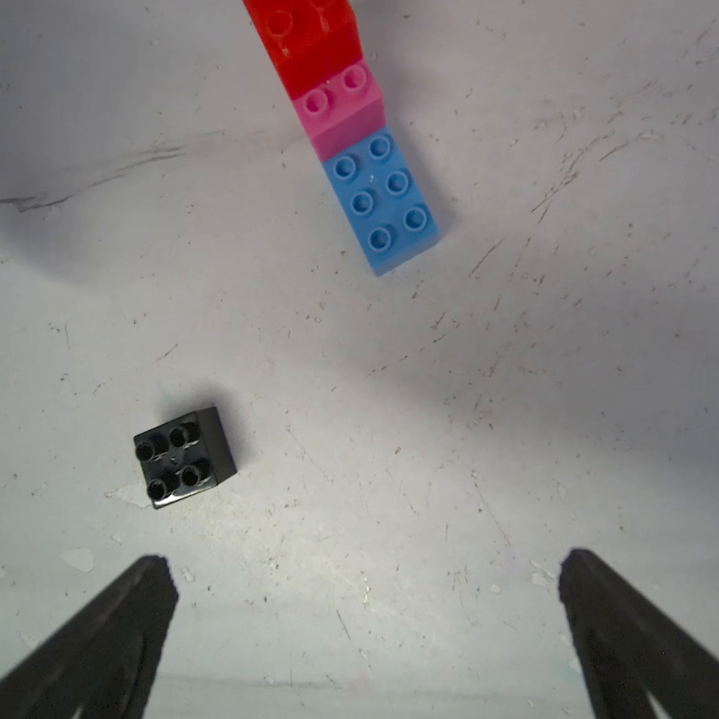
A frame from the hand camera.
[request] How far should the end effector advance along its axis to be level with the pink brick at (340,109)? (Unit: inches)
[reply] That'd be 4.6 inches.
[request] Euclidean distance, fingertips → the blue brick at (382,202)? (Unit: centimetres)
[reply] I estimate 13.3 centimetres.
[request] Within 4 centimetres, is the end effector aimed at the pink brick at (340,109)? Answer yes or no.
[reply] no
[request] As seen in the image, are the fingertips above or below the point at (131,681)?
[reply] In the image, the fingertips are above the point at (131,681).
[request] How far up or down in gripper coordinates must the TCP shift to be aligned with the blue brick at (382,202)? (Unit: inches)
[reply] Move the gripper 2.2 inches up.
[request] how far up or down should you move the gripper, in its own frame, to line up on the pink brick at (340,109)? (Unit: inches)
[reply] It's 3.5 inches up in the gripper's frame.
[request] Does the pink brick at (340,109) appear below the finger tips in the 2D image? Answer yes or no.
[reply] No.
